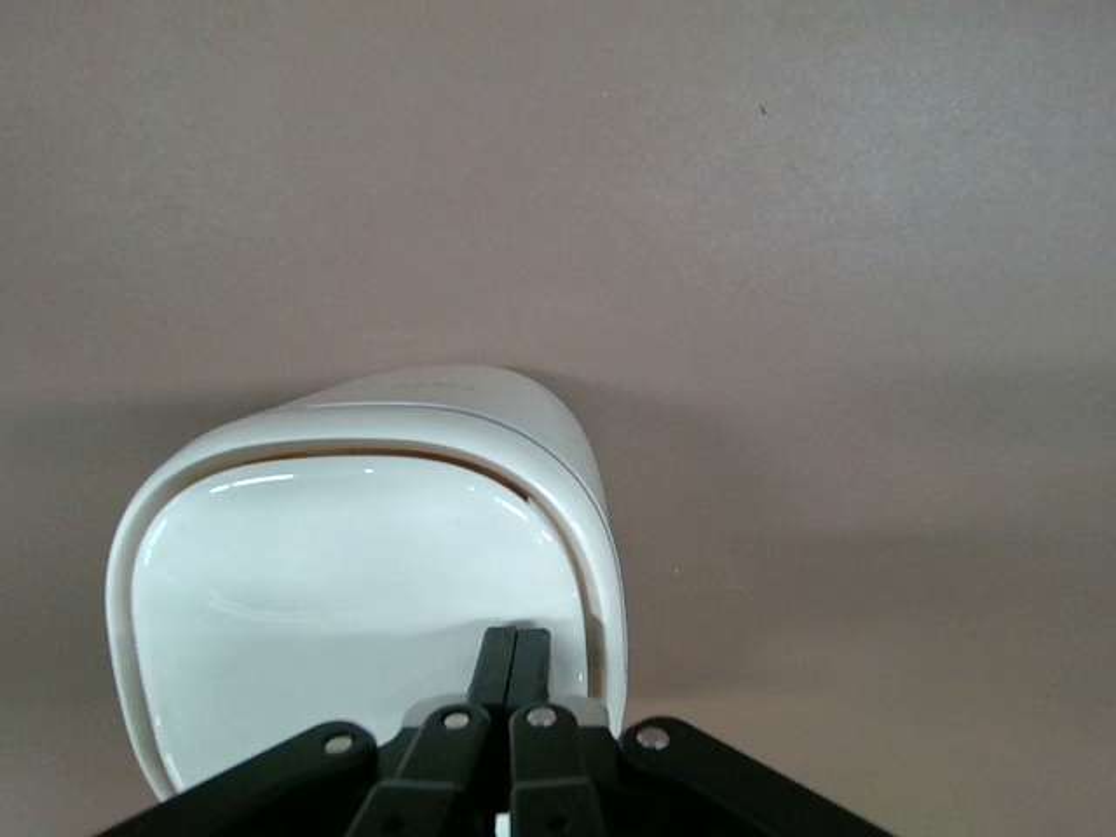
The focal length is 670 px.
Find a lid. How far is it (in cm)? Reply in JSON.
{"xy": [311, 592], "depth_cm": 15.4}
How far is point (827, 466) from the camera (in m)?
0.285
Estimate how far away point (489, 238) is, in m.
0.271
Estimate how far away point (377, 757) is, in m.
0.106
